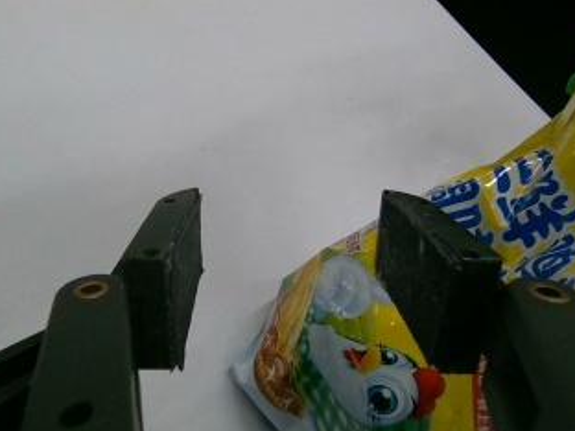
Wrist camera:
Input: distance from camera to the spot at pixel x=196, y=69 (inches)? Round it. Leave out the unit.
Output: 12
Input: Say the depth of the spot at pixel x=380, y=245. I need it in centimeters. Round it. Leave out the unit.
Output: 11
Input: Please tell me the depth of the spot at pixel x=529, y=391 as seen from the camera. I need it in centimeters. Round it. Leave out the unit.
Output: 6
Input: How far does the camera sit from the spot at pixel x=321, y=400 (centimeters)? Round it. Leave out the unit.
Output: 16
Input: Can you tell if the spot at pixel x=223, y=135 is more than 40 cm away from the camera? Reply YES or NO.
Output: NO
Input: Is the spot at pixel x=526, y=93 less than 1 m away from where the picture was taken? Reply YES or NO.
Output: YES
